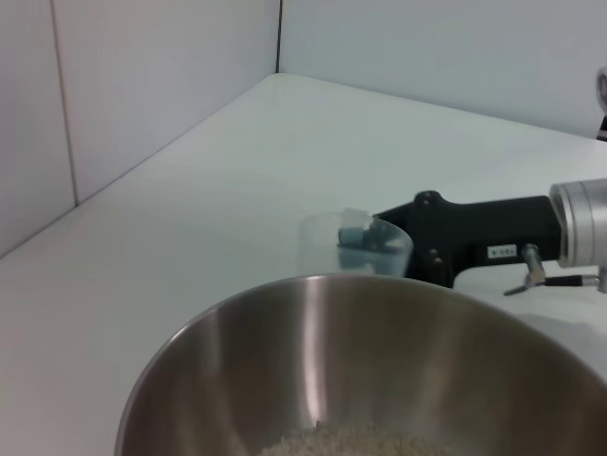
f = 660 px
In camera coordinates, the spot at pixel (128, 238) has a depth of 524 millimetres.
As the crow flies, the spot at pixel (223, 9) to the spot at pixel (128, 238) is 291 millimetres.
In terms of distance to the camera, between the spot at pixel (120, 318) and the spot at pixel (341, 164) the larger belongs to the spot at pixel (341, 164).
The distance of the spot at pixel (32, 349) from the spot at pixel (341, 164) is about 346 millimetres.
